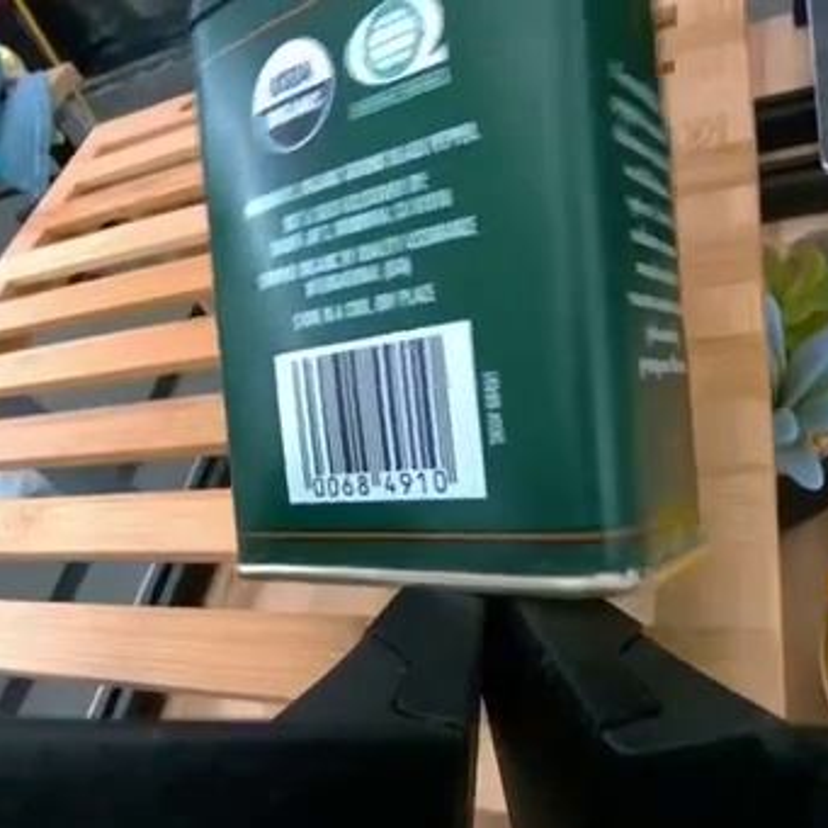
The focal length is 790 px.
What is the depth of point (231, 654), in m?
0.140
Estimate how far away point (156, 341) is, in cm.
21.2
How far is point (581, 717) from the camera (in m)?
0.064
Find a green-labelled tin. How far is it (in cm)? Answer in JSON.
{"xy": [438, 156], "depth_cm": 8.5}
